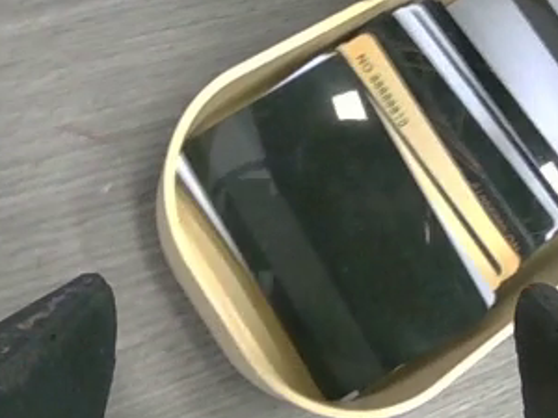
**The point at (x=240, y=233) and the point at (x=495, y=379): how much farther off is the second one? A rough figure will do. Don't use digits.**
Three centimetres.

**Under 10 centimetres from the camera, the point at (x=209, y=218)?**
No.

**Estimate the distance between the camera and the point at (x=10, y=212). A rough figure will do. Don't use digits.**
Twenty-three centimetres.

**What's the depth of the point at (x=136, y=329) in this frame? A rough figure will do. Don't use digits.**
Twenty-four centimetres.

